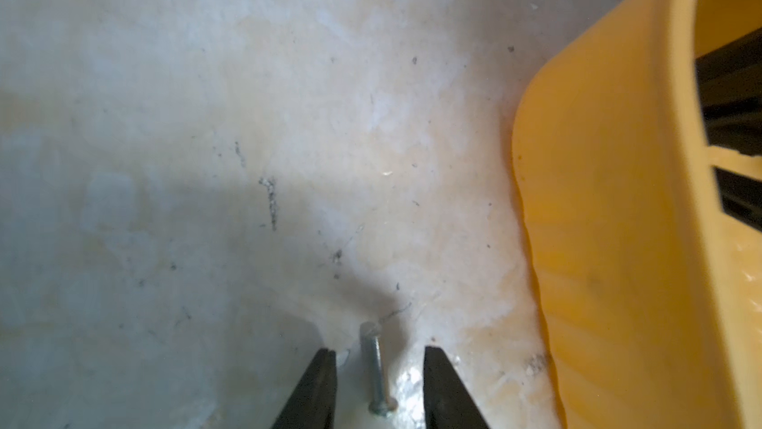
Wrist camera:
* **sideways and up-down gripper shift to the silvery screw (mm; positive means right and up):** (-4, -8)
